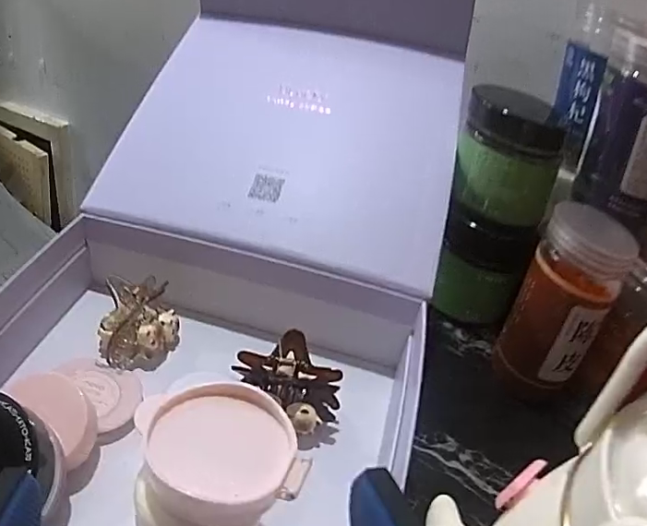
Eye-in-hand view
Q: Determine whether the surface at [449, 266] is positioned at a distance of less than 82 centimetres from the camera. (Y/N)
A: Y
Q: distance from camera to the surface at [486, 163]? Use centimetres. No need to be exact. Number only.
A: 35
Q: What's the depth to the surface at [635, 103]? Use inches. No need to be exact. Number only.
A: 12
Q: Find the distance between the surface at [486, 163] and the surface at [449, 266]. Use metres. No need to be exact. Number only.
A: 0.08
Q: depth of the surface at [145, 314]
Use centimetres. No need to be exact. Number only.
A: 31
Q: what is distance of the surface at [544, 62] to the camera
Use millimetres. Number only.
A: 432
